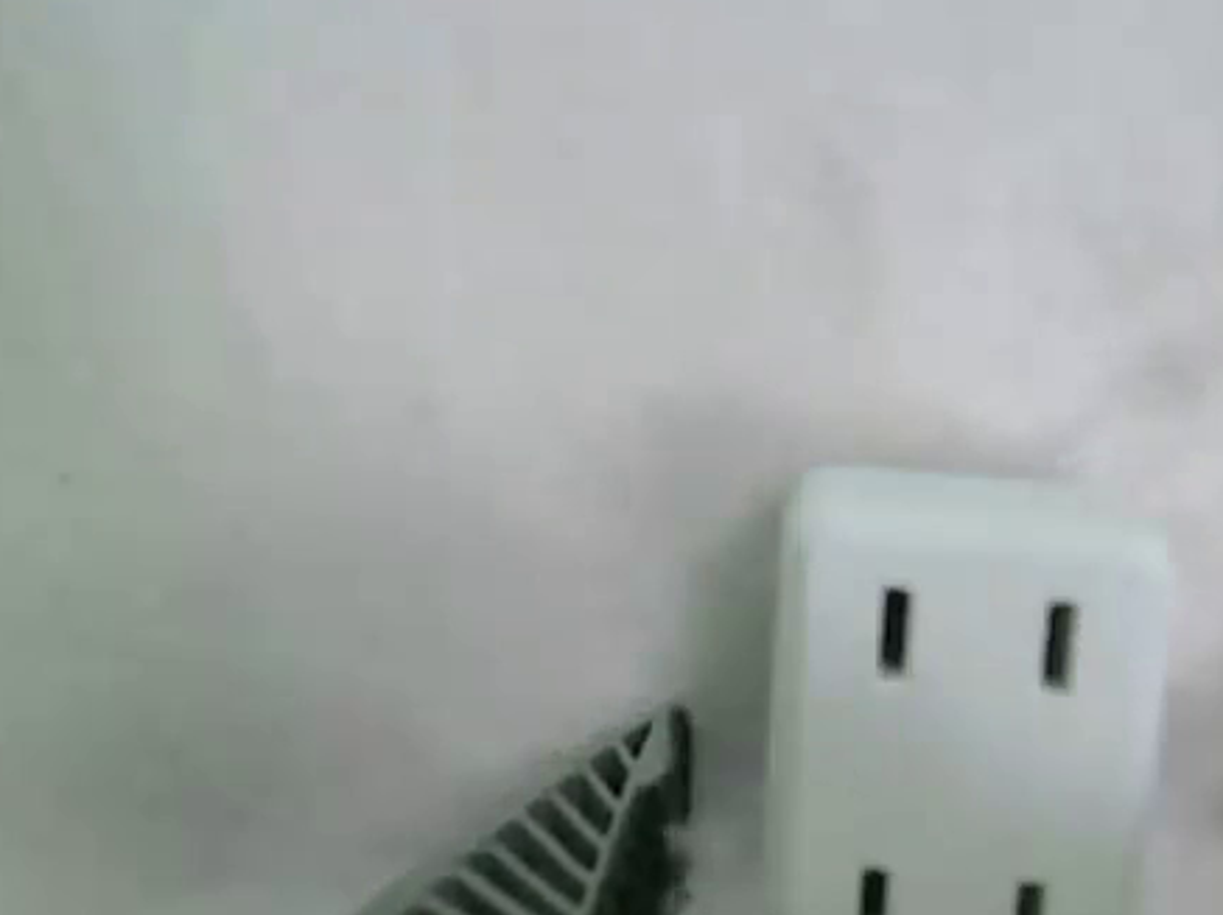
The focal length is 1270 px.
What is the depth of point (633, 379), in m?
0.123
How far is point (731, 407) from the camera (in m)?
0.125
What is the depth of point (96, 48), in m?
0.116
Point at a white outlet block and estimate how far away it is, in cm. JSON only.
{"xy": [966, 784], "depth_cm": 11.4}
